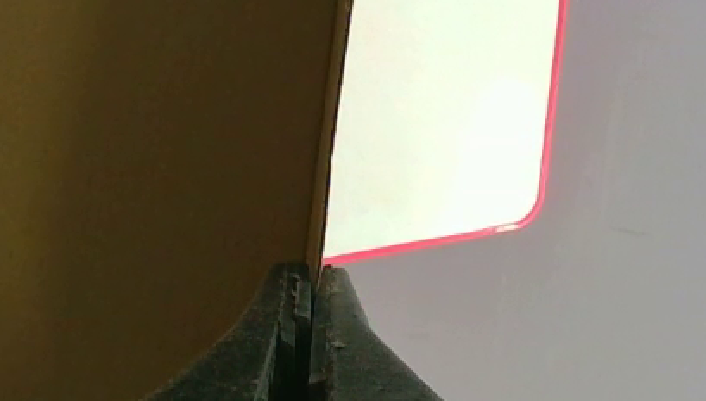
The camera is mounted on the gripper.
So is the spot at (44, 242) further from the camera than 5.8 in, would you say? yes
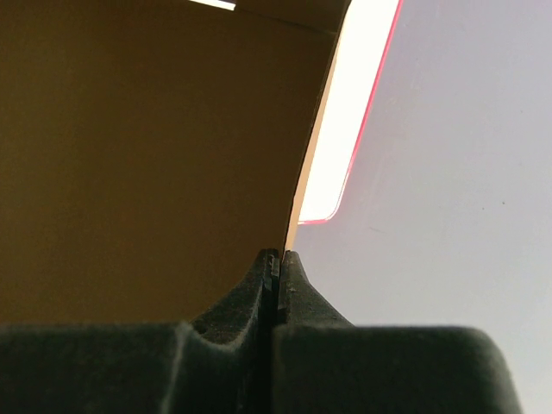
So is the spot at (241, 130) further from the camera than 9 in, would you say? no
